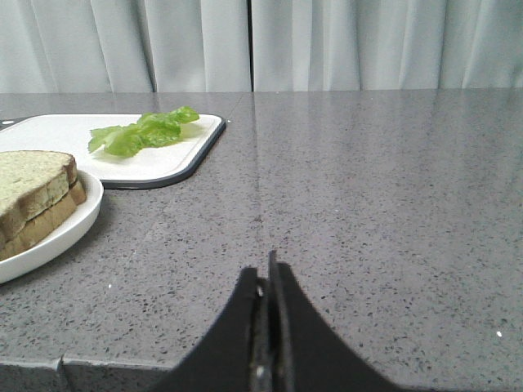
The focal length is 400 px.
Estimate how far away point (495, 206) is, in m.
0.33
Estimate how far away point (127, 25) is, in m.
0.72
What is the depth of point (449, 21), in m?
0.68
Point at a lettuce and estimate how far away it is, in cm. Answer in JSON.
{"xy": [143, 133], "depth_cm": 48.6}
